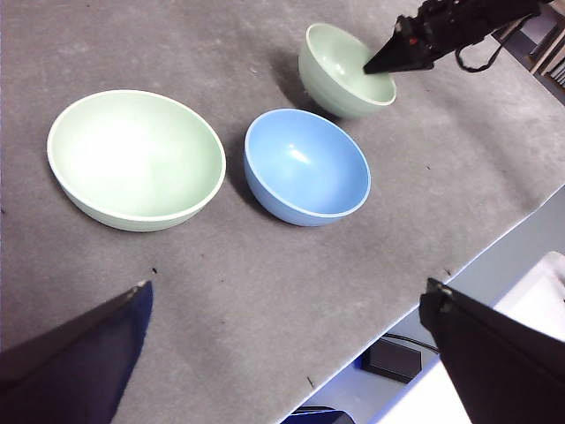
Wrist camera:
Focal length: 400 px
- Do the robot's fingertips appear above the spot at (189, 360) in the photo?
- Yes
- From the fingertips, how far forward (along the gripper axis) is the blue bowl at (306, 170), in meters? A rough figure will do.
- 0.33 meters
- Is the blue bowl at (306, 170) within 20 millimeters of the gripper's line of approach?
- No
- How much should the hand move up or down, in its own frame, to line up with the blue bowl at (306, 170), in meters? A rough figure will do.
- 0.04 meters down
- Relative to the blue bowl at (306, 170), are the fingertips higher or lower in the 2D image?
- Lower
